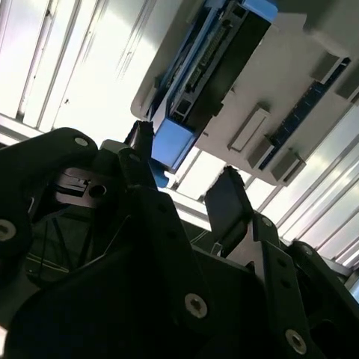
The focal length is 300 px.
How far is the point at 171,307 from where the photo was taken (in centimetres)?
6.1

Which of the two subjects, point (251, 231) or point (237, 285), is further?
point (251, 231)

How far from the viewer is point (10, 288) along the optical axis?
0.060 meters

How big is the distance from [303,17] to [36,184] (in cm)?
17.5

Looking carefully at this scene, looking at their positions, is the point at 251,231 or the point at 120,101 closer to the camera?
the point at 251,231

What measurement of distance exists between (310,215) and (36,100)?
0.376 m

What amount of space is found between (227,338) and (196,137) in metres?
0.124

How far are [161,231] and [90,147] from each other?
0.042 meters

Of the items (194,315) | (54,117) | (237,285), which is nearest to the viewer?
(194,315)

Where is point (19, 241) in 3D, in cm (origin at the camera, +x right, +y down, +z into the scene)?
(-3.3, 1.3, 6.0)

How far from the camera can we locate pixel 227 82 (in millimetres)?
163

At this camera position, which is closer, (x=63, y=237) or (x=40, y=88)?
(x=40, y=88)

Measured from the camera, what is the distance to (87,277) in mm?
68

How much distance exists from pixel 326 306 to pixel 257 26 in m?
0.129

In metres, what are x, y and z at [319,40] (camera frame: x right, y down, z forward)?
(0.078, -0.078, 0.167)

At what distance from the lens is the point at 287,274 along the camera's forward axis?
0.091m

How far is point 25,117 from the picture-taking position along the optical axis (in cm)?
32.3

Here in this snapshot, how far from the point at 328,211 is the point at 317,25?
311 millimetres

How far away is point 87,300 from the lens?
63mm

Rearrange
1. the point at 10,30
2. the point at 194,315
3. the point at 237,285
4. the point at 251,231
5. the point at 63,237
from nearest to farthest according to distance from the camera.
the point at 194,315 → the point at 237,285 → the point at 251,231 → the point at 10,30 → the point at 63,237

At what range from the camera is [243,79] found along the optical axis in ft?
1.005

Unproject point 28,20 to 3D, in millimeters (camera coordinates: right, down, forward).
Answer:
(-144, -153, 274)

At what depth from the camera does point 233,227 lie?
12.6 cm
